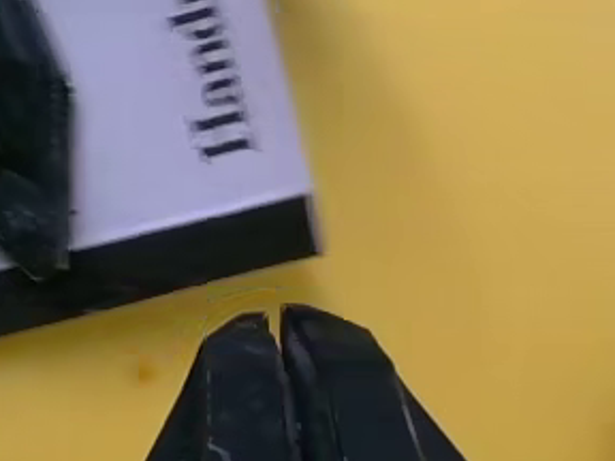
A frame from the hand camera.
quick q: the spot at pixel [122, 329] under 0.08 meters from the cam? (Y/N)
N
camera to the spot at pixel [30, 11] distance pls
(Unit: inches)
4.9 inches
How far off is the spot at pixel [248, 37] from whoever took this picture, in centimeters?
13.0 centimeters
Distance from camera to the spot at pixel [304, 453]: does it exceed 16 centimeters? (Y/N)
N
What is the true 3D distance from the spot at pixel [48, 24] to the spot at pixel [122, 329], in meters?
0.052 meters
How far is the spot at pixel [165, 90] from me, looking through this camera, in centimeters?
12.8 centimeters
